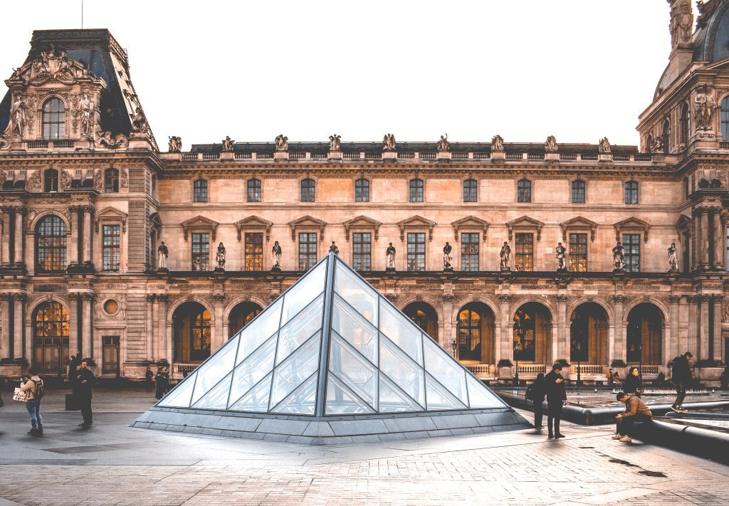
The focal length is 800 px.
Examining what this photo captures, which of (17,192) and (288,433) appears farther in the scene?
(17,192)

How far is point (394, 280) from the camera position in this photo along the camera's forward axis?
4344cm

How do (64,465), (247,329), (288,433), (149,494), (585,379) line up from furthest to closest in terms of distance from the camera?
(585,379)
(247,329)
(288,433)
(64,465)
(149,494)

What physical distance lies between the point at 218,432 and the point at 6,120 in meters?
35.3

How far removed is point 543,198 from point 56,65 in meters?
28.5

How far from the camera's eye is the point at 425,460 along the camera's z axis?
1416cm

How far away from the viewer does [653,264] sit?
153 ft

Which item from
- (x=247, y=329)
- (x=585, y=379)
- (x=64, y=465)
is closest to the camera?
(x=64, y=465)

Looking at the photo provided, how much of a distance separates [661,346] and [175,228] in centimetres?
2874

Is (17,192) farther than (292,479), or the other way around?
(17,192)

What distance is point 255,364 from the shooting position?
62.9 feet

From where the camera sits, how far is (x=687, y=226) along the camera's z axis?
149 feet

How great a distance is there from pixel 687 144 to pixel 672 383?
14.3m

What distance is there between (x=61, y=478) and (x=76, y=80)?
36324 millimetres

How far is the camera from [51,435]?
17.9 m

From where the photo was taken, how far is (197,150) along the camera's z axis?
1987 inches

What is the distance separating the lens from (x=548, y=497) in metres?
11.1

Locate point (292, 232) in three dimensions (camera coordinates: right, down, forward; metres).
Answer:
(-4.14, -1.19, 46.53)

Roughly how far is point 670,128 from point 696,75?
4.70m

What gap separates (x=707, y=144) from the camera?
44.8m

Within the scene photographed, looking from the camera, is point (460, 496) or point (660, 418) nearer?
point (460, 496)

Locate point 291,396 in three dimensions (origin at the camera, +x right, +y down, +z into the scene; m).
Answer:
(-1.60, 3.16, 17.70)

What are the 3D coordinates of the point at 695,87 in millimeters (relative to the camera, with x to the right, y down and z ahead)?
(18552, -9306, 45156)
